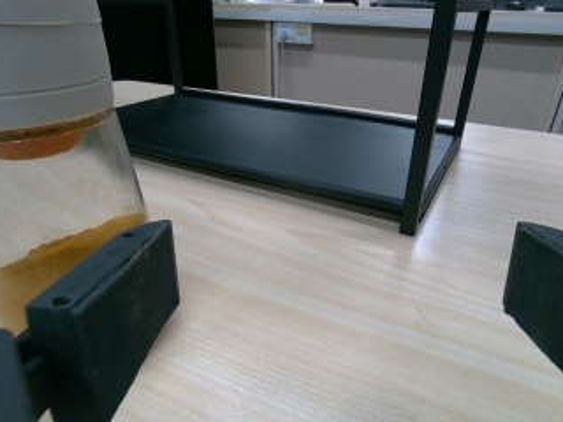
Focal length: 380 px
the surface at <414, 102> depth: 1554 millimeters.
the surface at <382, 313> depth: 187 millimeters.
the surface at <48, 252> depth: 124 millimeters.
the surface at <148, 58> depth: 1561 millimeters.
